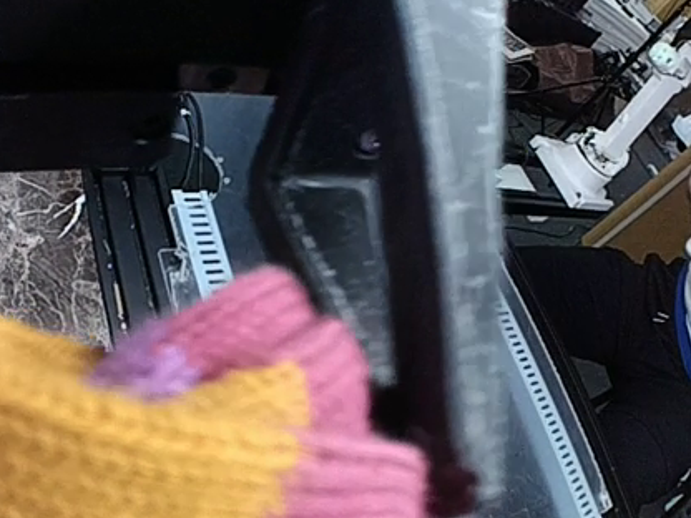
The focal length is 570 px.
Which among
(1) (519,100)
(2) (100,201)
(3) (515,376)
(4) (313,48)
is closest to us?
(4) (313,48)

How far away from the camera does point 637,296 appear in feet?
3.258

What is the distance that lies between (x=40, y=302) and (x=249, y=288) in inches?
17.13

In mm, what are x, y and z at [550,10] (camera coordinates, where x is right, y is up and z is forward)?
(1307, 1551, 3208)

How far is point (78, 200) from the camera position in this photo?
0.493 metres

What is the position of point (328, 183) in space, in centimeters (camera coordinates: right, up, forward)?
(-0.3, 1.3, 9.8)

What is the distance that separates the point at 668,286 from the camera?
988mm

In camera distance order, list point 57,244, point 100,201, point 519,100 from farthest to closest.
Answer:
1. point 519,100
2. point 100,201
3. point 57,244

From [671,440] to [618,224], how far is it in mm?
1571

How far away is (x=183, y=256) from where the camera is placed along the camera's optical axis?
518 mm

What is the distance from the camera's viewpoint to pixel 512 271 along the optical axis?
777 millimetres

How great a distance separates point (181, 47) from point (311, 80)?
0.074 ft

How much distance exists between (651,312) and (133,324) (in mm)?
919

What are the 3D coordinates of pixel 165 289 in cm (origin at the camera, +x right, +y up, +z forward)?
(-15.9, -2.7, 48.8)

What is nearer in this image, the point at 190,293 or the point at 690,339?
the point at 190,293

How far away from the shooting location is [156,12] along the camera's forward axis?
77 millimetres

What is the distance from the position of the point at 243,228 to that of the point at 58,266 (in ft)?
0.633

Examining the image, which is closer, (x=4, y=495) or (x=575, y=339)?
(x=4, y=495)

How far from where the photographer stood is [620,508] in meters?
0.628

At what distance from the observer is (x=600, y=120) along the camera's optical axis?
3413 mm

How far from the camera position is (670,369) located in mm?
901

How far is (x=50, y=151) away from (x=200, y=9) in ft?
0.124
